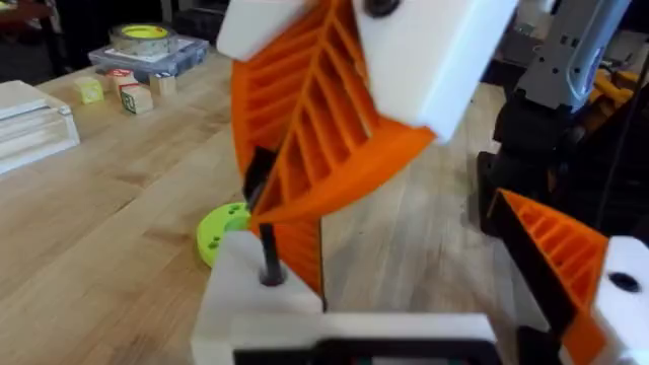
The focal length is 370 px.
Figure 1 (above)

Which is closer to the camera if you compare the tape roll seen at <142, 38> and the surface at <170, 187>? surface at <170, 187>
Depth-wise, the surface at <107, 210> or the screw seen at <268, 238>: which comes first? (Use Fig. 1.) screw seen at <268, 238>
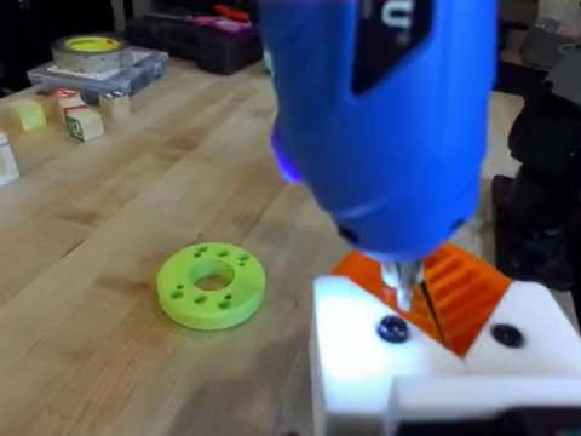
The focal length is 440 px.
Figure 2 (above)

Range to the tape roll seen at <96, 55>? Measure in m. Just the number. 0.661
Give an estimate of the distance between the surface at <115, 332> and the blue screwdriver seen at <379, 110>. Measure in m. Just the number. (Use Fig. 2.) 0.317
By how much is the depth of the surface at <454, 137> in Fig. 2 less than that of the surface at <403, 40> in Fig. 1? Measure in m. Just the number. 0.025
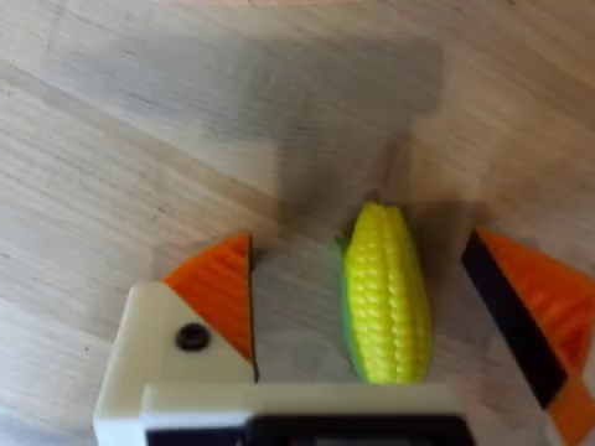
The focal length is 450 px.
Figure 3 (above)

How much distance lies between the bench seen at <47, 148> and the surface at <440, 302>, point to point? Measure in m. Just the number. 0.188
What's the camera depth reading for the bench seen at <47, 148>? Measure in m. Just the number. 0.175
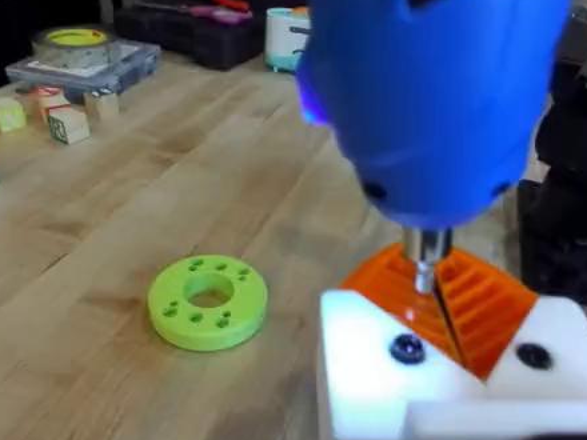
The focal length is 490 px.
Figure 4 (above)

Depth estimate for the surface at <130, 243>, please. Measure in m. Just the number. 0.435
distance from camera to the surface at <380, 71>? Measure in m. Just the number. 0.081
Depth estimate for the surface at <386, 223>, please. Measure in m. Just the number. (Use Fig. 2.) 0.091
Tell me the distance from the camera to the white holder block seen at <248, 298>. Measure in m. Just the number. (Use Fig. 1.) 0.110
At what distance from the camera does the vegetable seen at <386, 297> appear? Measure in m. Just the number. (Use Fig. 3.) 0.184
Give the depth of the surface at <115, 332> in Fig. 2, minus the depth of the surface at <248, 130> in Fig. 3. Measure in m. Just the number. 0.147
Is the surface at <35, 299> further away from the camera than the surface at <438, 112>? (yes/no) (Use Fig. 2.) yes
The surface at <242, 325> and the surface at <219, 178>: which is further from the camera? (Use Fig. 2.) surface at <219, 178>
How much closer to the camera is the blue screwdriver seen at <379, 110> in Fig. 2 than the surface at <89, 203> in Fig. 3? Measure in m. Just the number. 0.106
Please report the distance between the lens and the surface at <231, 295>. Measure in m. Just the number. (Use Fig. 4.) 0.377
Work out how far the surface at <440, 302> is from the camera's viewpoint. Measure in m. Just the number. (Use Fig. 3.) 0.221
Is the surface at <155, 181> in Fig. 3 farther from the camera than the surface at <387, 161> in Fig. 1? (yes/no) yes
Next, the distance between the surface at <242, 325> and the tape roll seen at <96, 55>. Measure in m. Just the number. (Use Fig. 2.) 0.515
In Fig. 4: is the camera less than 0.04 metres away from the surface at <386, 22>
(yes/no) no
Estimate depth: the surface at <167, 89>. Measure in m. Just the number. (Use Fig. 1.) 0.617
